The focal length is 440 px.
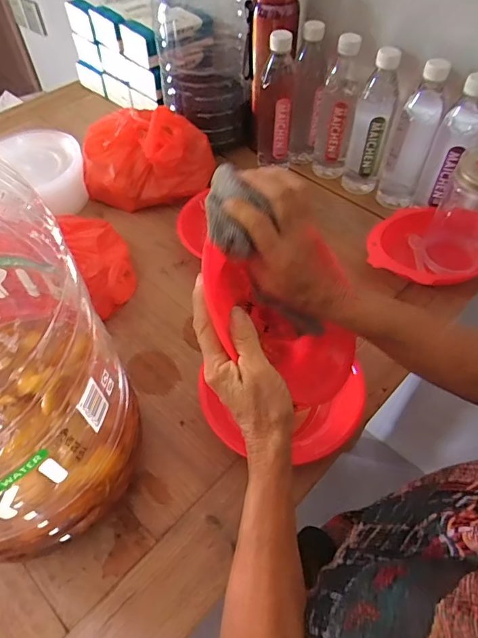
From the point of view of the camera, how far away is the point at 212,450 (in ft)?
1.704

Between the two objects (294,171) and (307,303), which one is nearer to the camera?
(307,303)

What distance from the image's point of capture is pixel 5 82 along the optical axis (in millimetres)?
1643

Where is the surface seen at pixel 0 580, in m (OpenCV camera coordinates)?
(-0.239, 0.261, 0.444)

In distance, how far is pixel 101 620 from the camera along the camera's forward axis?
0.426m

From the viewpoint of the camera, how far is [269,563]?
31.2cm

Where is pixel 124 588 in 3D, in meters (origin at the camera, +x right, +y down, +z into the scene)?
(-0.114, 0.267, 0.441)

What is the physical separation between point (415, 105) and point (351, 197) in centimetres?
17.1

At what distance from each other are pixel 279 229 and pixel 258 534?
0.236m

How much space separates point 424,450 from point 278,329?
98.3 cm

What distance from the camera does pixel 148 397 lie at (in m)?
0.560

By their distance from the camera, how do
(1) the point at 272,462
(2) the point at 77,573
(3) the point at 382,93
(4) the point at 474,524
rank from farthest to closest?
1. (3) the point at 382,93
2. (2) the point at 77,573
3. (1) the point at 272,462
4. (4) the point at 474,524

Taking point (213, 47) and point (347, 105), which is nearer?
point (347, 105)

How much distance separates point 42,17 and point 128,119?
837mm

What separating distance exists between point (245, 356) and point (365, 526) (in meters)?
0.205

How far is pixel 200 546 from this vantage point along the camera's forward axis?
0.460 metres

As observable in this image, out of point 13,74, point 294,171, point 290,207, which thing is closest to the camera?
point 290,207

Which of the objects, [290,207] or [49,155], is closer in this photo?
[290,207]

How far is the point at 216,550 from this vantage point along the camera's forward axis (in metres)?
0.459

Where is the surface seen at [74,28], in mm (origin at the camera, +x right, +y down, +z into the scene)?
(-338, -594, 909)

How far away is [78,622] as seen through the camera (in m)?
0.425

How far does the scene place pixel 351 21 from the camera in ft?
2.505

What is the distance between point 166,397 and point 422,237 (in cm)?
46.2
